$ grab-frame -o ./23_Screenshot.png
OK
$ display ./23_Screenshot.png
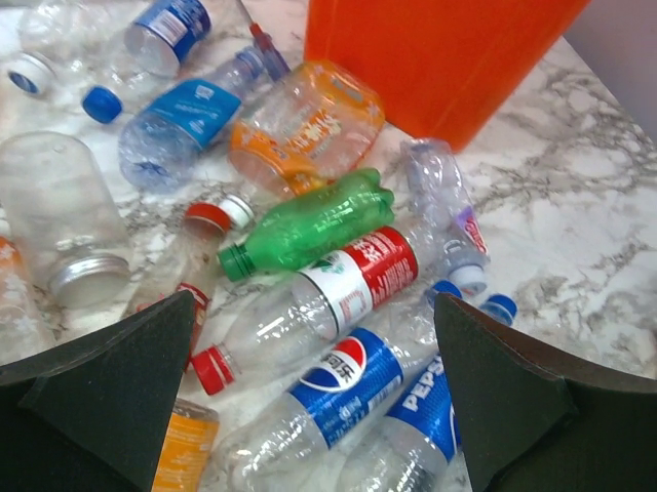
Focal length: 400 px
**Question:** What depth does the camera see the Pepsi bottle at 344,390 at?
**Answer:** roughly 27.6 centimetres

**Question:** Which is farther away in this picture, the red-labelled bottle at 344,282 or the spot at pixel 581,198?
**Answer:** the spot at pixel 581,198

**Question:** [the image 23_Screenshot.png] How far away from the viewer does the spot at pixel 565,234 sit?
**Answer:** roughly 46.8 centimetres

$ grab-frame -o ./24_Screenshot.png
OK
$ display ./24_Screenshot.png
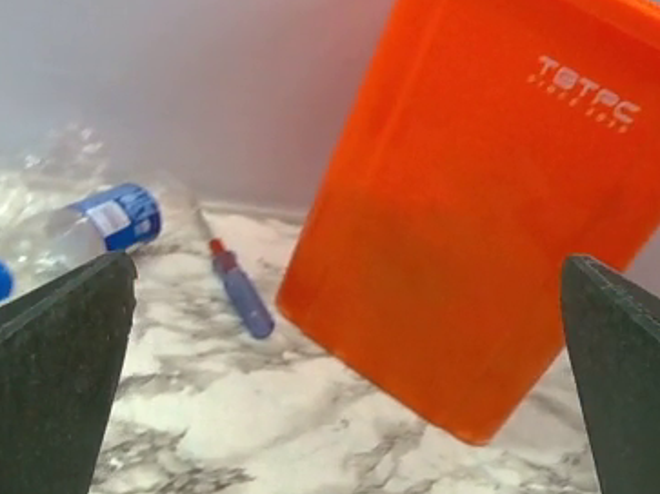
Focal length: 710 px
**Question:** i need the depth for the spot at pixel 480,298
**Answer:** roughly 56.4 centimetres

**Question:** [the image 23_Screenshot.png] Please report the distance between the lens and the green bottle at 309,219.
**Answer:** roughly 34.0 centimetres

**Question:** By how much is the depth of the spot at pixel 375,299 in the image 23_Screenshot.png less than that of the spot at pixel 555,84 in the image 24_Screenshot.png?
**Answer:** 15.3 centimetres

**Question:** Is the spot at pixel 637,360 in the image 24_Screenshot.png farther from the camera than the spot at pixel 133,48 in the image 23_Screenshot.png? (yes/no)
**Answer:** no

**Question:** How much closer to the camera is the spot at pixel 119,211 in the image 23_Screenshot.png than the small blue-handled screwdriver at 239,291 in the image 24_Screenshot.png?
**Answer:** 28.5 centimetres

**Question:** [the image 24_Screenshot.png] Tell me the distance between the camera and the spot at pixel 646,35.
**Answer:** roughly 42.9 centimetres

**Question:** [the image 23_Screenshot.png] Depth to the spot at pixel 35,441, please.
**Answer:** roughly 6.9 centimetres

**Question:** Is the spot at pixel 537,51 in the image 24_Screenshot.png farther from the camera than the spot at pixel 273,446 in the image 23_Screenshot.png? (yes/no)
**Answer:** yes

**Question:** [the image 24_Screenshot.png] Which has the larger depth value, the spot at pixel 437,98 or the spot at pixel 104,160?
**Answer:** the spot at pixel 104,160

